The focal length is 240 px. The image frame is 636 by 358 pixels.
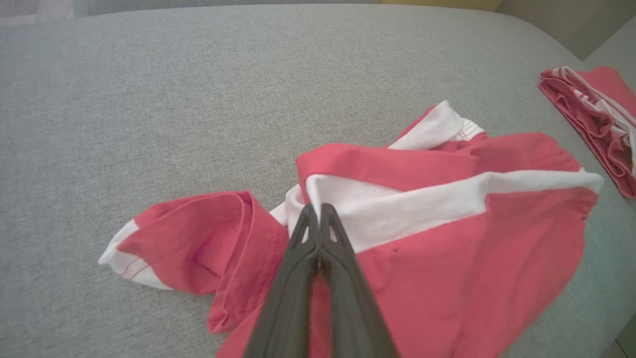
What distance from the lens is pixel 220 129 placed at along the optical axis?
0.586 ft

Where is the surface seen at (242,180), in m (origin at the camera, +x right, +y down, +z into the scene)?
(-0.051, -0.006, 0.164)

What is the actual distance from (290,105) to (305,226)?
140mm

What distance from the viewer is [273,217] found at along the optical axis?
0.126 metres

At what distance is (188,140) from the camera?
6.68 inches

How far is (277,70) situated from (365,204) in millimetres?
171

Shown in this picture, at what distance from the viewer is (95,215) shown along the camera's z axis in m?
0.138

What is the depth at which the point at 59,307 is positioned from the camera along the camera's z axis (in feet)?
0.381

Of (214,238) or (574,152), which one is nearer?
(214,238)

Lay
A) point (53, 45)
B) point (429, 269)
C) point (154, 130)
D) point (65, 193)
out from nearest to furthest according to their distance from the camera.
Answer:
point (429, 269), point (65, 193), point (154, 130), point (53, 45)

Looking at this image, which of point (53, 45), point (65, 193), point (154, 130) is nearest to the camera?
point (65, 193)

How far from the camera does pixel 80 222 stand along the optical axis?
135mm

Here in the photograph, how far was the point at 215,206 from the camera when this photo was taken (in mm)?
119

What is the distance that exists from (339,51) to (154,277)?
0.825 feet

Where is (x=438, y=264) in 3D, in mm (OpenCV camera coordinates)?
(52, 32, 103)

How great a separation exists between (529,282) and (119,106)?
0.291 metres

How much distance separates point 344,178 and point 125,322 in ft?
0.438

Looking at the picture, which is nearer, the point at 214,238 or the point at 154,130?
the point at 214,238

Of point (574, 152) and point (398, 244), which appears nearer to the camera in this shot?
point (398, 244)

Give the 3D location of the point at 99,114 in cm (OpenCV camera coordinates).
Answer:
(-15.7, -5.4, 16.7)

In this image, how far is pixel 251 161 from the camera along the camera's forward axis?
17.2 cm

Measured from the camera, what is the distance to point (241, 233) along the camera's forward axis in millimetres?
118

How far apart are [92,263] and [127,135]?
86 millimetres
